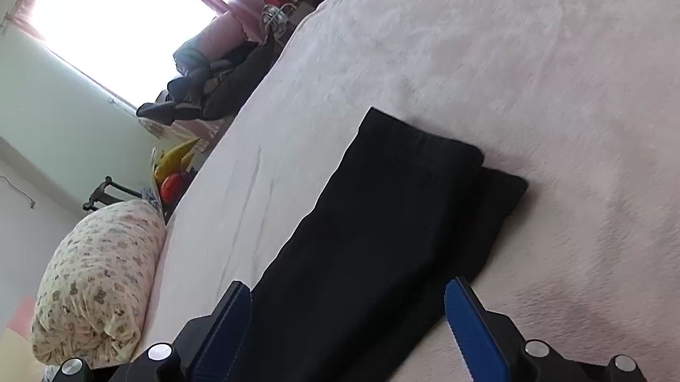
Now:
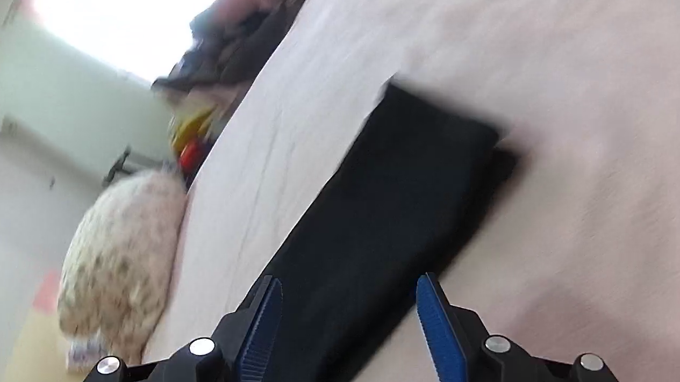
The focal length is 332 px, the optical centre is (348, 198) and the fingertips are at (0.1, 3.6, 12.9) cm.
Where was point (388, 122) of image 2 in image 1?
[369, 150]
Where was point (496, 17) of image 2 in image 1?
[491, 46]
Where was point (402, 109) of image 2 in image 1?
[385, 135]
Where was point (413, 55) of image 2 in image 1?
[402, 87]
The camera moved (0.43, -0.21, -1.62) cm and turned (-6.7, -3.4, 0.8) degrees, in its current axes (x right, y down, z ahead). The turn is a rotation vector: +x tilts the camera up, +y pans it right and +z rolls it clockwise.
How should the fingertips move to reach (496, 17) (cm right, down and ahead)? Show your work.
In image 1: (491, 46)
Lens distortion: too large to triangulate
Depth: about 21.4 cm
Right of the camera: about 11.7 cm
Down from the camera: about -14.2 cm
From the fingertips = (right, down, depth) - fingertips = (11.7, -14.2, 21.4) - (0.1, 3.6, 12.9) = (11.6, -17.8, 8.5) cm
Between the fingers? no
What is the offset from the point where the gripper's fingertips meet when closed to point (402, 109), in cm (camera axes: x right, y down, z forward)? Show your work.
In image 1: (385, 135)
Lens distortion: too large to triangulate
Depth: about 24.5 cm
Right of the camera: about 4.1 cm
Down from the camera: about -6.8 cm
From the fingertips = (right, down, depth) - fingertips = (4.1, -6.8, 24.5) - (0.1, 3.6, 12.9) = (4.0, -10.4, 11.6) cm
Between the fingers? no
